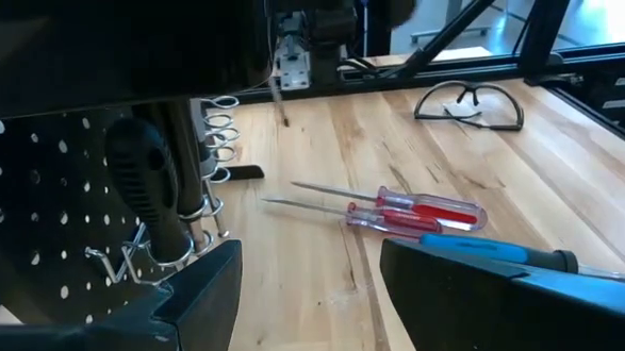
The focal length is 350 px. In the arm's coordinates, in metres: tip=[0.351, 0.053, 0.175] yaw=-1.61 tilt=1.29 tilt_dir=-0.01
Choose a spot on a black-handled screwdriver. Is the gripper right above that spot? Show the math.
Black-handled screwdriver: pixel (141, 166)
Where the gripper would land: below the image
Offset right in the image ~ -0.073 m
Offset up in the image ~ 0.051 m
Image right, in the arm's axes = (cos(yaw), sin(yaw)) = (cos(-1.61), sin(-1.61)) = (-0.039, -0.999)
Image up, in the arm's axes = (-sin(yaw), cos(yaw)) = (0.999, -0.039)
Move = offset right * image right + offset up * image up = -0.073 * (-0.039, -0.999) + 0.051 * (0.999, -0.039) = (0.054, 0.071) m
Target = tip + move = (0.351, 0.053) + (0.054, 0.071) = (0.405, 0.124) m
Length of the move = sqrt(0.054**2 + 0.071**2) = 0.089 m
Lined up (within 0.02 m)? 0.089 >= 0.02, so no
